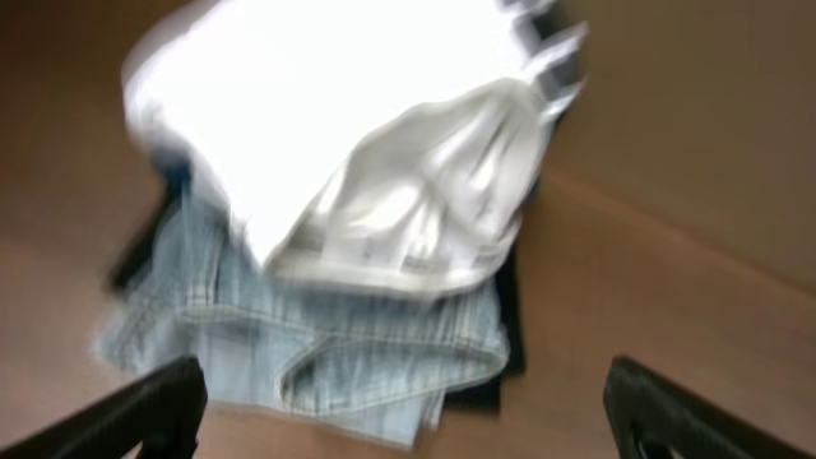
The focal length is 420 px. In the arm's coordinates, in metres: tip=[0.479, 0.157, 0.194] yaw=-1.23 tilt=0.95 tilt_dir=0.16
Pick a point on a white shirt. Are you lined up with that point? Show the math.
White shirt: pixel (370, 140)
Going straight down, the gripper lands at: (337, 415)
Error right in the image ≈ -0.003 m
Error up in the image ≈ 0.119 m
Image right, in the arm's axes = (cos(yaw), sin(yaw)) = (cos(-1.23), sin(-1.23)) = (0.334, -0.942)
Image up, in the arm's axes = (-sin(yaw), cos(yaw)) = (0.942, 0.334)
Move = error right × image right + error up × image up = -0.003 × (0.334, -0.942) + 0.119 × (0.942, 0.334) = (0.111, 0.043) m
Target = tip + move = (0.479, 0.157) + (0.111, 0.043) = (0.590, 0.200) m
Length of the move = √(0.111² + 0.043²) = 0.119 m
Lined up (within 0.02 m)? 0.119 ≥ 0.02, so no
